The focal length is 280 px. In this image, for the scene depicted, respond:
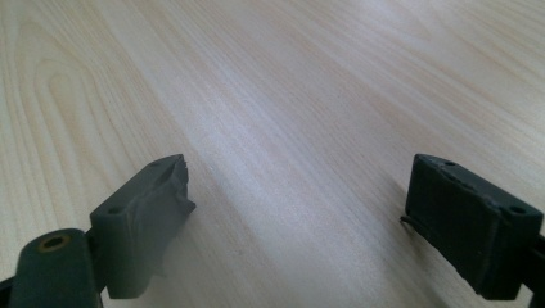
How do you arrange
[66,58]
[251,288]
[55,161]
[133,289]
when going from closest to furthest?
[133,289]
[251,288]
[55,161]
[66,58]

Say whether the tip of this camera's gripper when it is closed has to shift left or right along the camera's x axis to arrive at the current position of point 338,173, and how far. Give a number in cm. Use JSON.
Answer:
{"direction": "right", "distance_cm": 1.8}

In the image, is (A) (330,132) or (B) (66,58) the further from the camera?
(B) (66,58)

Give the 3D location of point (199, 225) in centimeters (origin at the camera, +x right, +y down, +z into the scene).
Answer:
(-2.6, 2.6, 10.2)

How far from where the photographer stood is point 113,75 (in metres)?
0.138

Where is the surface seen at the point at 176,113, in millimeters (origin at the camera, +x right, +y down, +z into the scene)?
(-43, -18, 126)

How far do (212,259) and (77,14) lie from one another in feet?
0.529

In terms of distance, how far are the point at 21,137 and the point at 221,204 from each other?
95mm

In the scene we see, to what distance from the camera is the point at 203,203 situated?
0.106 meters

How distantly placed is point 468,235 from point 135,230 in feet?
0.261

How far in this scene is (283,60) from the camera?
142 mm

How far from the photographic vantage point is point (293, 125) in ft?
0.404

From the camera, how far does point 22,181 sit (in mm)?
111

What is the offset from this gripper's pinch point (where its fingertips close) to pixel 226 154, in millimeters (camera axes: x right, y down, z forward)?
(-28, -6, 4)

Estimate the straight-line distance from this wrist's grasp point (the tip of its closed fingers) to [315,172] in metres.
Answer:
0.009

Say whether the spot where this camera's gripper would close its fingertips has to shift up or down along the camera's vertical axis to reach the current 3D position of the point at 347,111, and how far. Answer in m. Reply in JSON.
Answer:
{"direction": "up", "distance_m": 0.026}

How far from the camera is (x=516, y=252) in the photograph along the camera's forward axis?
60 mm

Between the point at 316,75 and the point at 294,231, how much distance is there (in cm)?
7.7

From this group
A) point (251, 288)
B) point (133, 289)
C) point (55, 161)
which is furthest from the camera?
point (55, 161)

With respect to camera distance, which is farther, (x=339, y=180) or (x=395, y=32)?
(x=395, y=32)

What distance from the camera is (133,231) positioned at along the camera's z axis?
62mm

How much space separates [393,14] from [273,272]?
15.2 cm

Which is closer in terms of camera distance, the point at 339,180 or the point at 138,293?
the point at 138,293

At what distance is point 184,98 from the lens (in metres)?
0.130

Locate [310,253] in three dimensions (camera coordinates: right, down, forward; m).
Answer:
(0.013, 0.035, 0.097)

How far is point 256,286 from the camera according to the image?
92 millimetres

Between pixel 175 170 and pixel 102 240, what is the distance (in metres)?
0.027
